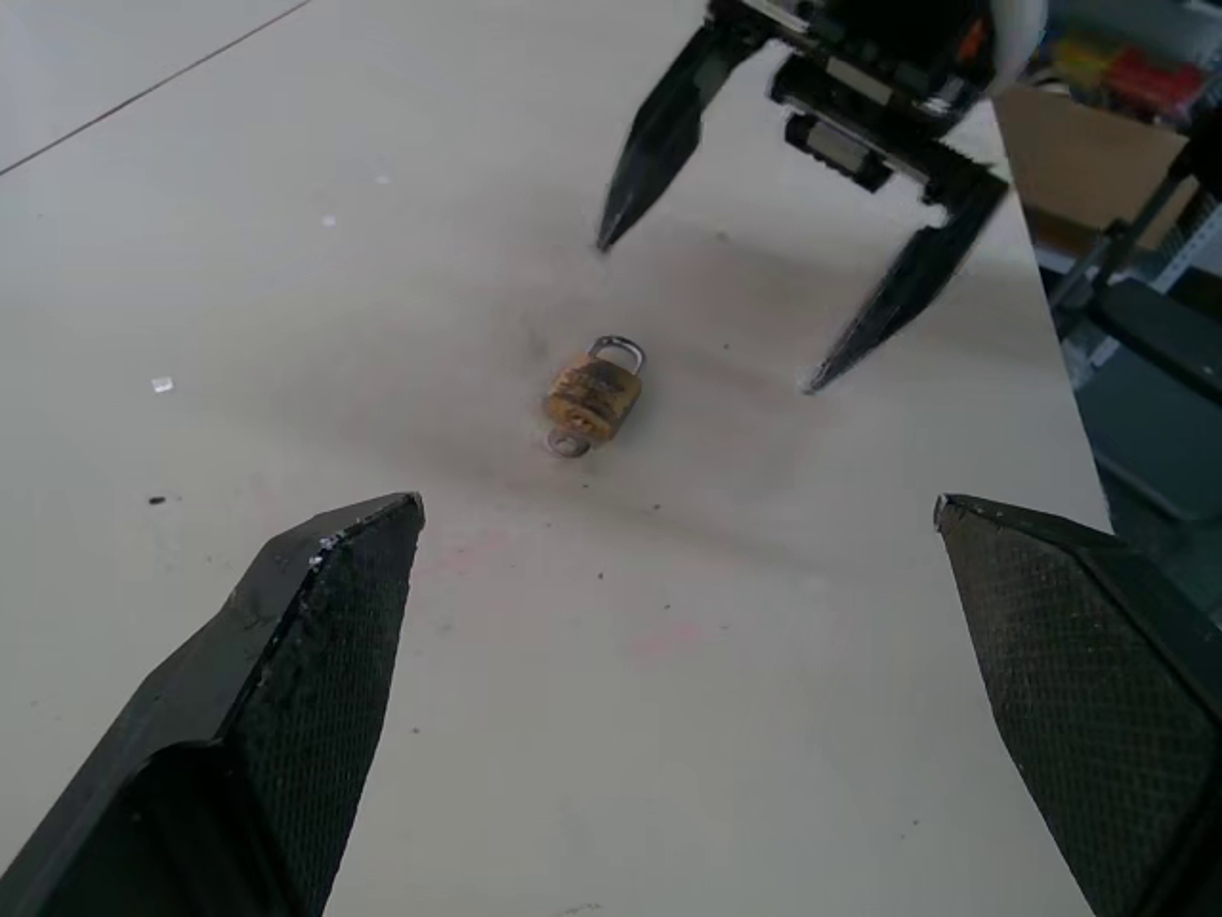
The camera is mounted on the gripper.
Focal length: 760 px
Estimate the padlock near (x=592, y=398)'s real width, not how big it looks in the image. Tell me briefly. In reality, the padlock near (x=592, y=398) is 2.3 centimetres wide.
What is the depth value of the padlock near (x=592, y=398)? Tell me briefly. The padlock near (x=592, y=398) appears at a camera distance of 22.2 centimetres.
